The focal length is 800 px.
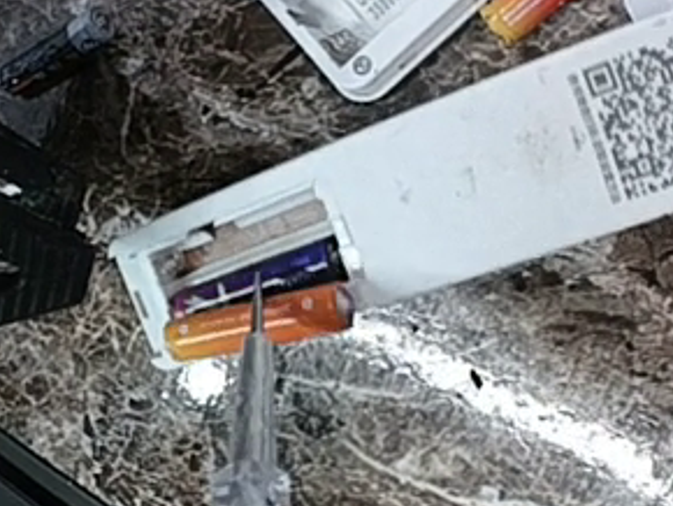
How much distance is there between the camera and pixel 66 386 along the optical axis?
0.226 m

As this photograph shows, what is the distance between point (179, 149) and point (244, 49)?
31mm

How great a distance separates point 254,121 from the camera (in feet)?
0.625

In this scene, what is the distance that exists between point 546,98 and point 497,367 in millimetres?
64

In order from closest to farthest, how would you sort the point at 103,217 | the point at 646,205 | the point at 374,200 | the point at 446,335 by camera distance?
the point at 646,205 → the point at 374,200 → the point at 446,335 → the point at 103,217

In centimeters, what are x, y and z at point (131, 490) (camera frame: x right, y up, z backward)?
(-6.0, -7.1, -22.3)

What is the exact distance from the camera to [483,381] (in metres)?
0.178

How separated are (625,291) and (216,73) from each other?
109mm

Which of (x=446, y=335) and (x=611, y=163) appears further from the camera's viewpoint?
(x=446, y=335)

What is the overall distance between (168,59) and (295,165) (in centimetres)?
5.6

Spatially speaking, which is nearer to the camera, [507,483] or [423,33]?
[423,33]

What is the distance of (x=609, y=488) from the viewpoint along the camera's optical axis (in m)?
0.170

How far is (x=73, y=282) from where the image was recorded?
6.23 inches

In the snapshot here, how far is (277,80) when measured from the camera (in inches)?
7.35

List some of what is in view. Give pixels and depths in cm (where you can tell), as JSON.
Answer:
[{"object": "screwdriver", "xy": [242, 500]}, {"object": "remote", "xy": [518, 175], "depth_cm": 14.8}]

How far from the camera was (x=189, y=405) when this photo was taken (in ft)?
0.689

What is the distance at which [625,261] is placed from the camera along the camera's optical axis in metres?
0.163

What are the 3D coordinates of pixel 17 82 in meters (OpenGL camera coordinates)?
(-0.088, 0.049, -0.207)
